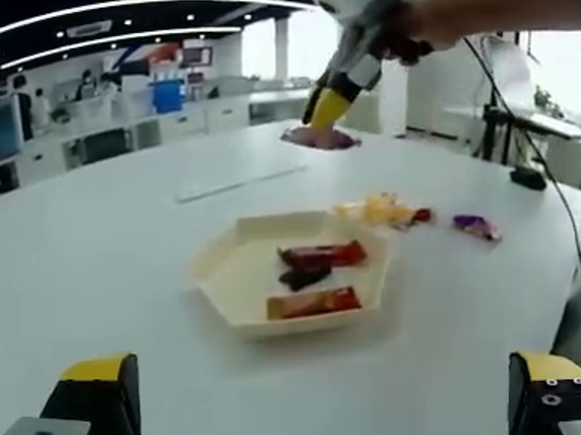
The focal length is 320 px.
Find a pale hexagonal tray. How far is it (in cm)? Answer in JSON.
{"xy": [238, 268], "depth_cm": 34.7}
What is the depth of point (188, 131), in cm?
226.3
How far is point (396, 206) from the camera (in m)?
0.48
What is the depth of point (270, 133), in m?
1.09
